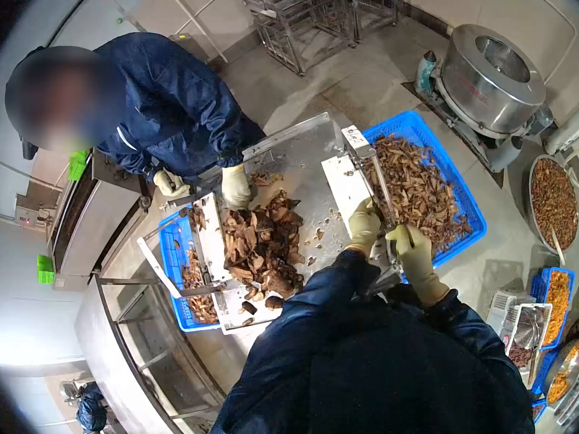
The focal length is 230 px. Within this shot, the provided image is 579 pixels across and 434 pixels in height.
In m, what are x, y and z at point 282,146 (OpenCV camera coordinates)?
(-0.028, -0.249, 0.772)

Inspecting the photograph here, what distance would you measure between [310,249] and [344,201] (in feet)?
0.57

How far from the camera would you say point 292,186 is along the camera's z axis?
2.404 ft

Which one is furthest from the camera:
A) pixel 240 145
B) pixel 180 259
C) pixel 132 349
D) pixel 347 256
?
pixel 132 349

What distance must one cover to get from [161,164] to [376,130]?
90.2 centimetres

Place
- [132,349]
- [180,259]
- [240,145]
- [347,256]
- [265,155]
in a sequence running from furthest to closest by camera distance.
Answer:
1. [132,349]
2. [180,259]
3. [265,155]
4. [240,145]
5. [347,256]

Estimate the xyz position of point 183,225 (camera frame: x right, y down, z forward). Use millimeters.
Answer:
(-628, 55, 1241)

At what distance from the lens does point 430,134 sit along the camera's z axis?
0.77 metres

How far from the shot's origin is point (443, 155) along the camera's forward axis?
0.75 meters

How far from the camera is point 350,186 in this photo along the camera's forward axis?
64.9cm

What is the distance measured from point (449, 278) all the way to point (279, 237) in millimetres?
1314

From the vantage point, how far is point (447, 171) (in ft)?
2.47

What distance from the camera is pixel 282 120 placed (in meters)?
1.82

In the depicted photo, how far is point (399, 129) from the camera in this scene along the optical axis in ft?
2.89

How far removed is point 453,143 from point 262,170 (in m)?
1.38

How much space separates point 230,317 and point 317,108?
1668 millimetres

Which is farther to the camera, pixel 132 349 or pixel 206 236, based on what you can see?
pixel 132 349

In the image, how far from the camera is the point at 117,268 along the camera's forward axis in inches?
86.94

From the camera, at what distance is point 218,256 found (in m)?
0.76

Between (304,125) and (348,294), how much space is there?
595 millimetres

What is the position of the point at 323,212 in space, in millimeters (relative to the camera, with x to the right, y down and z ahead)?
(104, -14, 682)

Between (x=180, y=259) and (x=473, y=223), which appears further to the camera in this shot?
(x=180, y=259)

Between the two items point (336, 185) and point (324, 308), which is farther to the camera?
point (336, 185)
